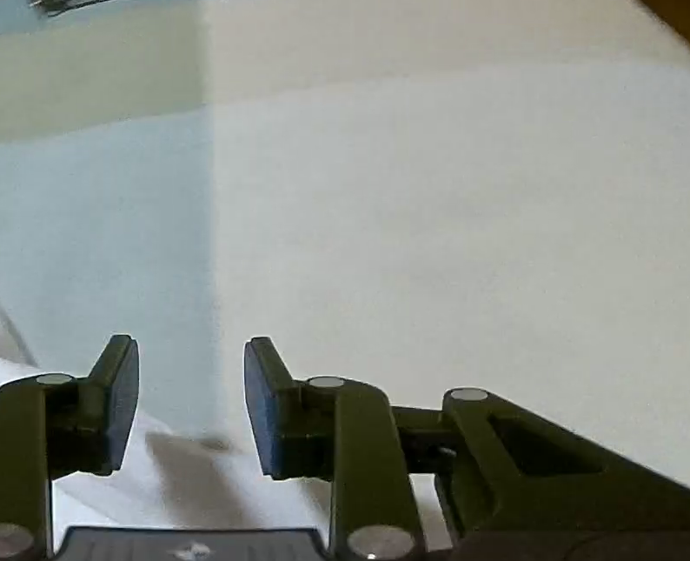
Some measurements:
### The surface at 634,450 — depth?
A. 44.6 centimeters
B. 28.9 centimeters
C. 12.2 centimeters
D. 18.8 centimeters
D.

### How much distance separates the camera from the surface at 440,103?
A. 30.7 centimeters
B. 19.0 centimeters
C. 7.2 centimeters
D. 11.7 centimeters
A.

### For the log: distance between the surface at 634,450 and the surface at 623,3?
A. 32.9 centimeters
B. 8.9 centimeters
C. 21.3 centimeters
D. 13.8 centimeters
A.

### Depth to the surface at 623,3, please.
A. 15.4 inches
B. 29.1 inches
A.

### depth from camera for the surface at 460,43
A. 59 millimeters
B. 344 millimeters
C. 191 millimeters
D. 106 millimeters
B.

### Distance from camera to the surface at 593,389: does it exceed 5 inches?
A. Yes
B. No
A.

